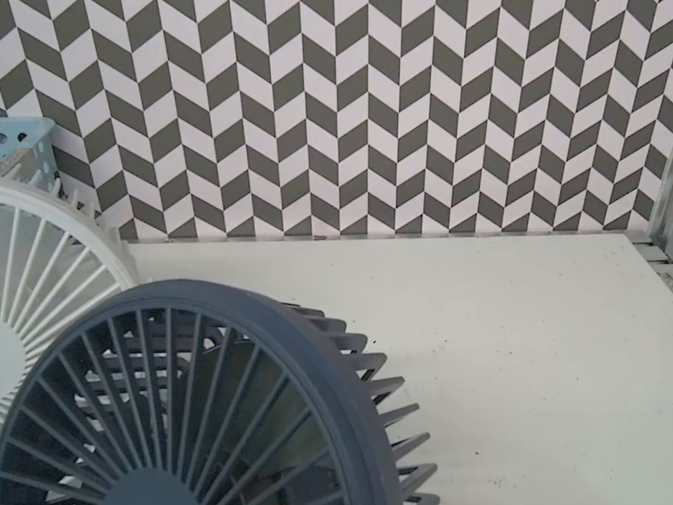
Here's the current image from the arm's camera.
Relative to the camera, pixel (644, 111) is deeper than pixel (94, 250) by 248 mm.
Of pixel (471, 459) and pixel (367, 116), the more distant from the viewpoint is pixel (367, 116).
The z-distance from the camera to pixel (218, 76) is 437 mm.
